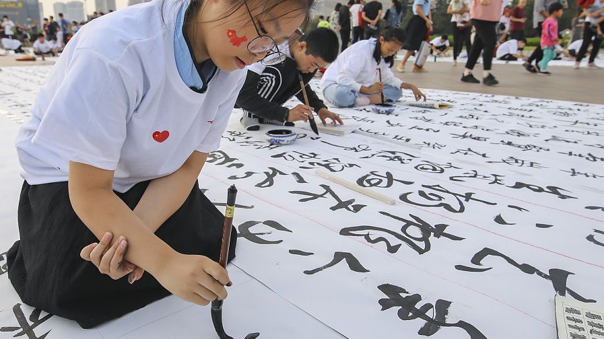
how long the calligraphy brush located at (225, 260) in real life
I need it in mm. about 278 mm
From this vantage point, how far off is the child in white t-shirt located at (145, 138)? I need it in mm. about 977 mm
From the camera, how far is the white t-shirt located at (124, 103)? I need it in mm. about 880 mm
